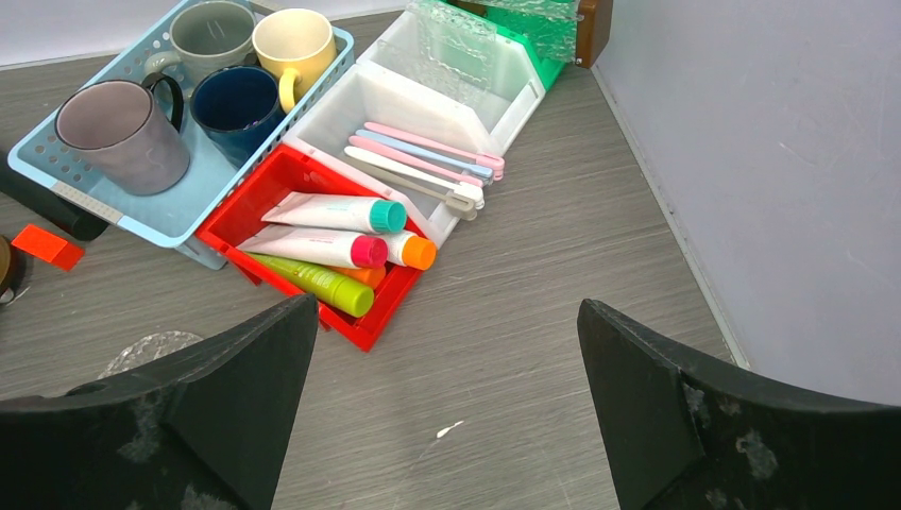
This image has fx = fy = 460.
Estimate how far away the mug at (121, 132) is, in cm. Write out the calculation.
Real size: about 11.5 cm
Endpoints: (114, 79), (131, 194)
Size in the image = sqrt((131 - 114)^2 + (194 - 79)^2) = 116 px
Depth = focal length * real size / size in the image = 460 * 11.5 / 116 = 45.6 cm
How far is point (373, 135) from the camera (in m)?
0.522
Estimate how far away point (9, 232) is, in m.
0.483
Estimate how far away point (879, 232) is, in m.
0.326
